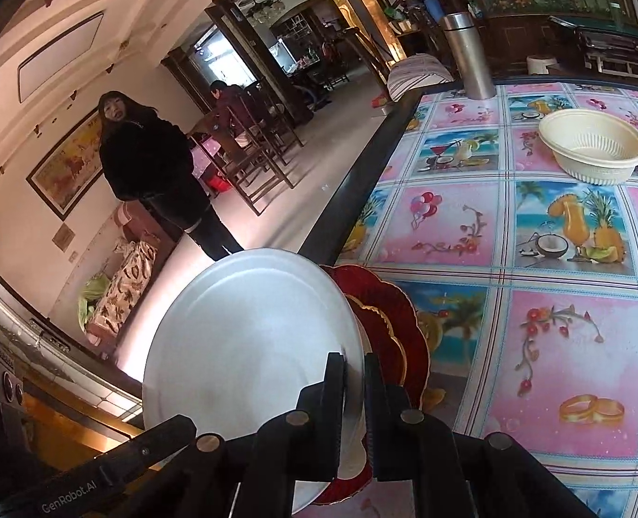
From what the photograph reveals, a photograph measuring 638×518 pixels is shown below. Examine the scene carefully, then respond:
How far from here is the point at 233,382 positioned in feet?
0.58

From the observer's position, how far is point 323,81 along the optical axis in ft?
16.19

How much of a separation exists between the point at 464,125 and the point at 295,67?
18.943 ft

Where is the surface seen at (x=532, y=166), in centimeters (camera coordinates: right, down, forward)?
(25.7, -12.3, 27.4)

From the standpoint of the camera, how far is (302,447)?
6.6 centimetres

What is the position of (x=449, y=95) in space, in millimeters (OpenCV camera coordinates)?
(276, -373, 521)

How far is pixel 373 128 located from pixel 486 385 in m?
2.87

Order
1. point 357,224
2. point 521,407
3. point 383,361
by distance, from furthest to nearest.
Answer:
point 357,224 → point 383,361 → point 521,407

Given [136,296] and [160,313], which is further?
[136,296]

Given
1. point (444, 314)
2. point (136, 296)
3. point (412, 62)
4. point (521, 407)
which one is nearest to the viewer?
point (521, 407)

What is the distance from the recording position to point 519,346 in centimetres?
17.1

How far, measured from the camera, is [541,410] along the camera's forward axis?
131mm

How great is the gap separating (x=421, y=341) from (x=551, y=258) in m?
0.15

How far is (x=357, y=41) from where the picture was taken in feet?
4.43

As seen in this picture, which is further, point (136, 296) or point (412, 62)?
point (136, 296)

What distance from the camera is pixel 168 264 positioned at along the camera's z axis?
3.26 metres

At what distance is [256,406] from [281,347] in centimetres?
4.4

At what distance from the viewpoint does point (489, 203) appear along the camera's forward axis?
27.6 cm

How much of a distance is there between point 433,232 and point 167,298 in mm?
2921

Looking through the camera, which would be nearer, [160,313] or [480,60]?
[480,60]

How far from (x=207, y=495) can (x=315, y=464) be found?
2.9 cm

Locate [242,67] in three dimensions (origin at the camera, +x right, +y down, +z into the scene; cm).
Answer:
(-128.8, -307.1, 378.3)

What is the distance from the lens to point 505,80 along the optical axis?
458 millimetres
